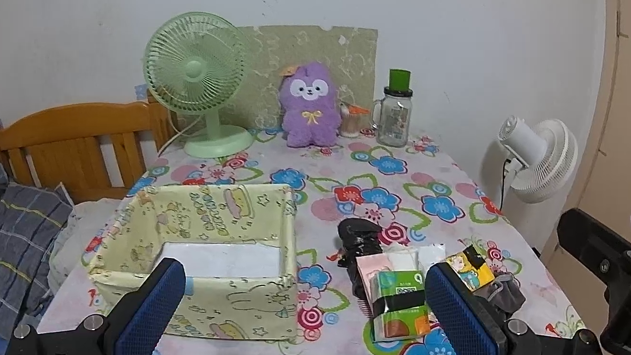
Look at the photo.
Any idea how wide the purple plush at (309, 92) is?

13.2 cm

What is the direct line distance between the purple plush at (309, 92) and the yellow cartoon-print fabric box at (232, 307)?

55.4 cm

distance from camera to the yellow cartoon-print fabric box at (232, 307)?

23.3 cm

